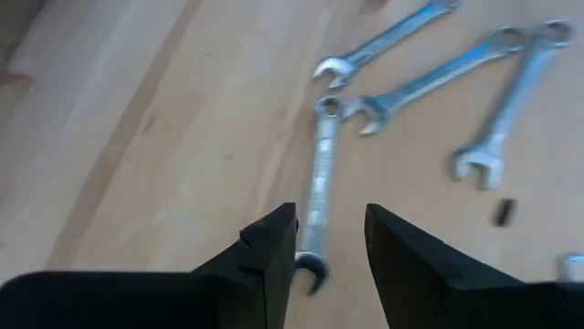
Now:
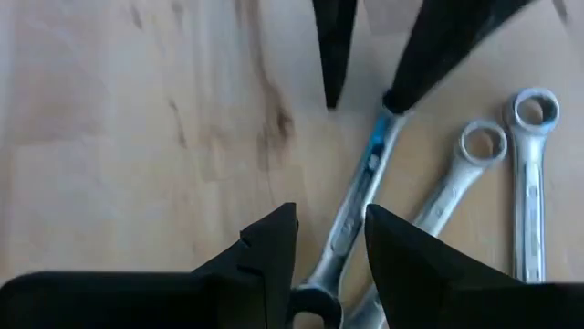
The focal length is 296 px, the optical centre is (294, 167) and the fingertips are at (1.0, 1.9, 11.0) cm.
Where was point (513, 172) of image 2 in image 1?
[522, 66]
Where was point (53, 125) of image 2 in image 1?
out of view
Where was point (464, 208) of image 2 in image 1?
[470, 78]
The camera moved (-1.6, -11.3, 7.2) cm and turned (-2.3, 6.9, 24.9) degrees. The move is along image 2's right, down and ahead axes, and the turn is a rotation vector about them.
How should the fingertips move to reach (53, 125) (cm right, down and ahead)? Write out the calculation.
Same point in image 1: out of view, so can't triangulate
Depth by eye ~ 14.2 cm
Right of the camera = (x - centre x) * depth / focal length = (53 - 294) * 14.2 / 296 = -11.6 cm
Down from the camera = (y - centre y) * depth / focal length = (125 - 167) * 14.2 / 296 = -2.0 cm
From the fingertips = (right, down, depth) - fingertips = (-11.6, -2.0, 14.2) - (1.0, 1.9, 11.0) = (-12.6, -3.9, 3.2) cm
Between the fingers? no
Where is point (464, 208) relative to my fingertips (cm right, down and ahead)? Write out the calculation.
Same point in image 1: (470, 78)
Lens distortion: small
With the camera's turn undone = (470, 78) rotated by (2.3, -6.9, -24.9) degrees = (375, 14)
Shift in y = 14 - 208 = -194 px
Pixels from centre = 14 - 167 = -153 px
Depth = (focal length * move down - pixels from centre * move ahead) / shift = (296 * (-11.3) - (-153) * 7.2) / (-194) = (-3344.8 - (-1101.6)) / (-194) = -2243.2 / (-194) = 11.6 cm
Right of the camera = (x - centre x) * depth / focal length = (464 - 294) * 11.6 / 296 = 6.7 cm
Down from the camera = (y - centre y) * depth / focal length = (208 - 167) * 11.6 / 296 = 1.6 cm
From the fingertips = (right, down, depth) - fingertips = (6.7, 1.6, 11.6) - (1.0, 1.9, 11.0) = (5.7, -0.3, 0.6) cm
Between the fingers? no
